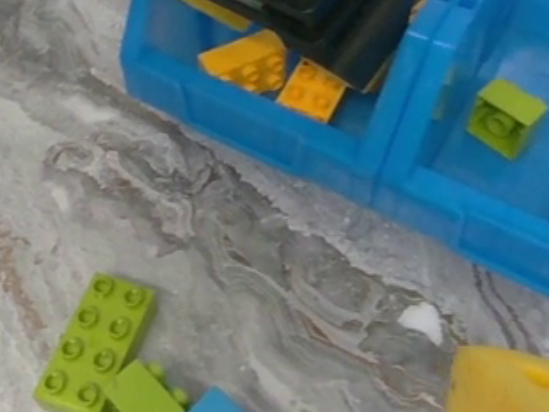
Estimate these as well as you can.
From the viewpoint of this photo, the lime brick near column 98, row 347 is thirty-two centimetres away.
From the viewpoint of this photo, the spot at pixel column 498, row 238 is thirty-two centimetres away.
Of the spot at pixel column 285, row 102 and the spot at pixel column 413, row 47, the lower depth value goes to the spot at pixel column 413, row 47.
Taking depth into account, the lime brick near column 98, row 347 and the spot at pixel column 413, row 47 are nineteen centimetres apart.
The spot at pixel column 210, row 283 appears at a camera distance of thirty-six centimetres.
